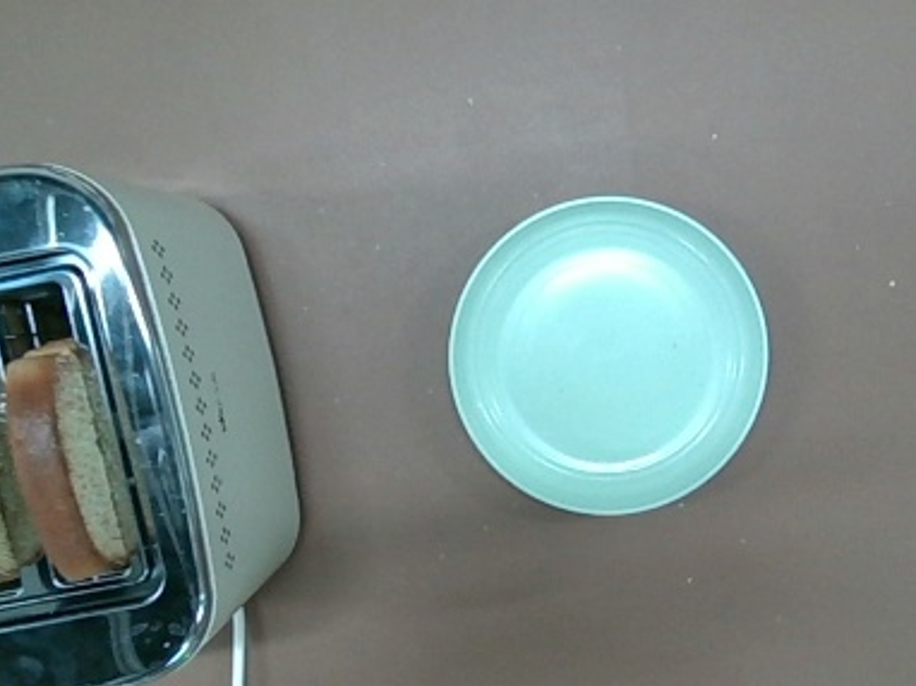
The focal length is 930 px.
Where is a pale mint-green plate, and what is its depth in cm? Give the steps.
Pixel: (610, 334)
Edges: (449, 356), (766, 356)
Size in the image = 766 - 449 = 317 px
Real size ≈ 19.8 cm
Depth = focal length × real size / size in the image = 930 × 19.8 / 317 = 58.1 cm
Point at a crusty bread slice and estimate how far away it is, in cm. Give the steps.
Pixel: (56, 411)
Edges: (39, 348), (95, 574)
Size in the image = √((95 - 39)² + (574 - 348)²) = 233 px
Real size ≈ 10.1 cm
Depth = focal length × real size / size in the image = 930 × 10.1 / 233 = 40.3 cm
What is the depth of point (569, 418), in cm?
59.7
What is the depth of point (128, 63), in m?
0.58
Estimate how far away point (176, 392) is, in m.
0.43
